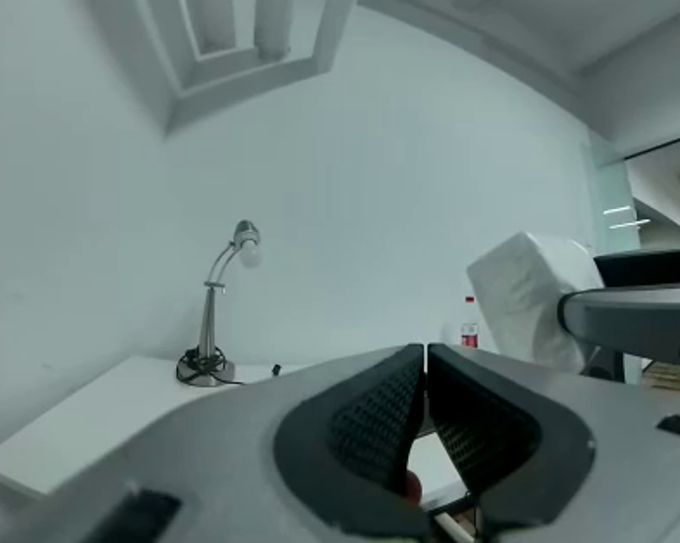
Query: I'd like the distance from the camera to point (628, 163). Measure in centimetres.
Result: 147.7 cm
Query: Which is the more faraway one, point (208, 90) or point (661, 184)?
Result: point (661, 184)
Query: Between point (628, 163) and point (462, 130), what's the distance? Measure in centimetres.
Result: 245.2 cm
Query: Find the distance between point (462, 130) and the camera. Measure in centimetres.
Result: 104.3 cm
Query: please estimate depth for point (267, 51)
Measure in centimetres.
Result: 83.4 cm
